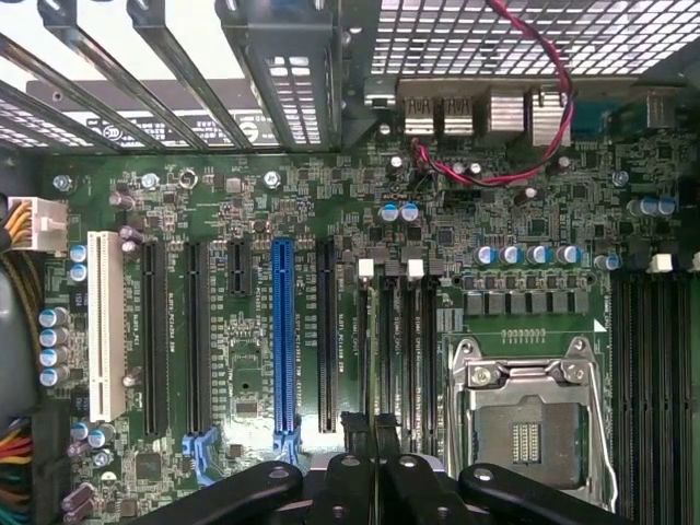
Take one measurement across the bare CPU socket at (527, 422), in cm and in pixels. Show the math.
Physical span ≈ 7.4 cm
Endpoints: (448, 422), (603, 422)
Apparent span = 603 − 448 = 155 px
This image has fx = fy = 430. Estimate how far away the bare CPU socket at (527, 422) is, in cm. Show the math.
Depth = focal length × physical span / apparent span = 430 × 7.4 / 155 = 20.5 cm
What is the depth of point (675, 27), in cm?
13.9
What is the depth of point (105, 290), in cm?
19.2
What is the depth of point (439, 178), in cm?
20.7
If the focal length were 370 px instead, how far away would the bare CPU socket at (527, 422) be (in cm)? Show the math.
Depth = focal length × physical span / apparent span = 370 × 7.4 / 155 = 17.7 cm
